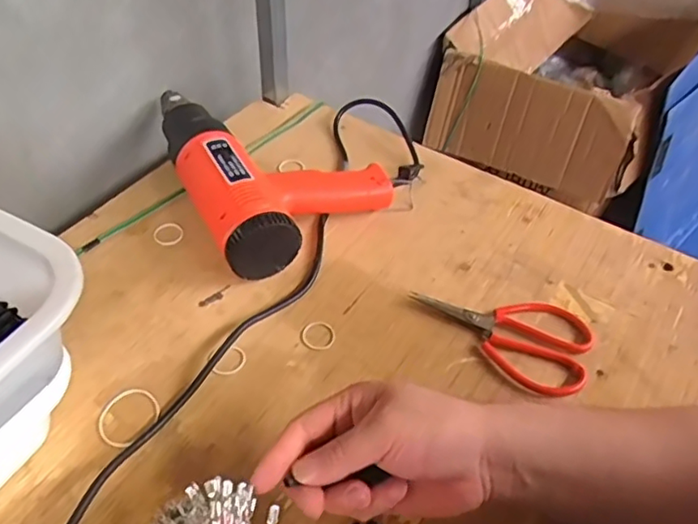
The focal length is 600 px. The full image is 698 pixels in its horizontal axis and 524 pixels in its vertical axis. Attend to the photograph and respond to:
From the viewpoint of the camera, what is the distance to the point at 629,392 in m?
0.501

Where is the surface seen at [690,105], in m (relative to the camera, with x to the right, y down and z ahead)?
(0.729, -0.335, 1.285)

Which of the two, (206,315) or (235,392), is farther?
(206,315)

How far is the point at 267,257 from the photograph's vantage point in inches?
21.58

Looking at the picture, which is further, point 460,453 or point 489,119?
point 489,119

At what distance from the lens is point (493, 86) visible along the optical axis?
1.357m

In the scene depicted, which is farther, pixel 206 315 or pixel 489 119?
pixel 489 119

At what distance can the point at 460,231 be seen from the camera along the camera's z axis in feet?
2.031

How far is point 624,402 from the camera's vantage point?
0.499 meters

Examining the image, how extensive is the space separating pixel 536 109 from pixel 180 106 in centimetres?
89.8

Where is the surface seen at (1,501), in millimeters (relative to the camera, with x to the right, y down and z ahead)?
(-244, 168, 422)

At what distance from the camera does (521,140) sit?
4.462ft

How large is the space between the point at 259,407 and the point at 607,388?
287 millimetres

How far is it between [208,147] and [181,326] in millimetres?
179

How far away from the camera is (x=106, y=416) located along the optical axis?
46.8 cm

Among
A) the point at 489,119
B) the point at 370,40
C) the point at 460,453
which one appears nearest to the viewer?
the point at 460,453

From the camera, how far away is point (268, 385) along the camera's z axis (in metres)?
0.492

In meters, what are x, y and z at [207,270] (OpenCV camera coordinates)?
(-0.134, 0.008, 0.570)

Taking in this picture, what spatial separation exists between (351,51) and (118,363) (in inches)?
35.38

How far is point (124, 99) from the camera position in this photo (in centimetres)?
68.8

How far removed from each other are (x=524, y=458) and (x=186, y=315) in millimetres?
311

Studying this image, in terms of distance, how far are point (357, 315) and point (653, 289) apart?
28.7 cm

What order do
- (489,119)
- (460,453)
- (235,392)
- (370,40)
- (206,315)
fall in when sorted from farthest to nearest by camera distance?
(489,119), (370,40), (206,315), (235,392), (460,453)
